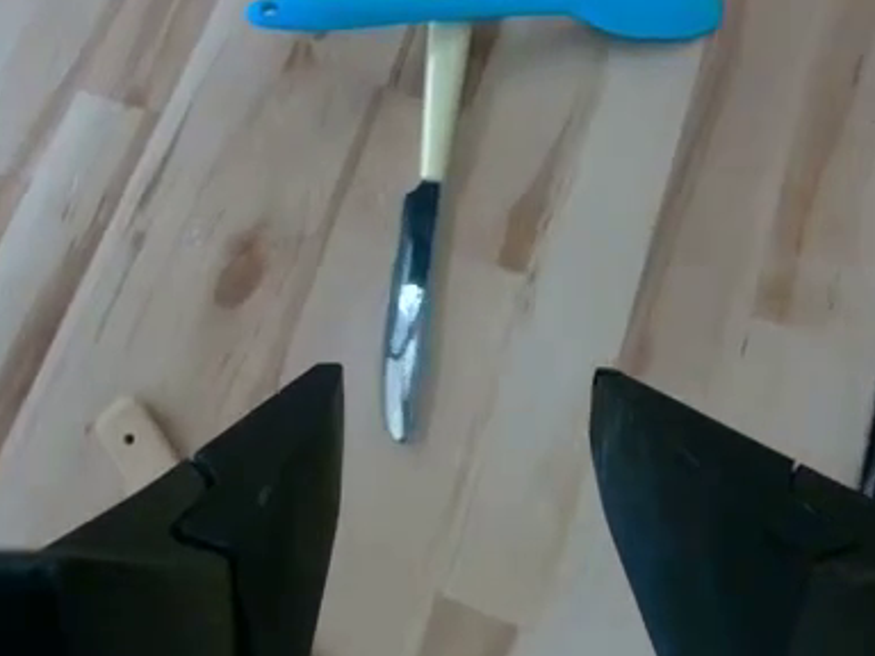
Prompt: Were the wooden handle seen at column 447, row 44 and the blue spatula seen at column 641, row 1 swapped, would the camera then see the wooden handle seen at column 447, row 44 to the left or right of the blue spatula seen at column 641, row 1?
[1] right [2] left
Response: [1]

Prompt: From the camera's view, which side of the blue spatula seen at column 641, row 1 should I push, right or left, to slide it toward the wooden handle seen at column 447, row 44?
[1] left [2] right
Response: [2]

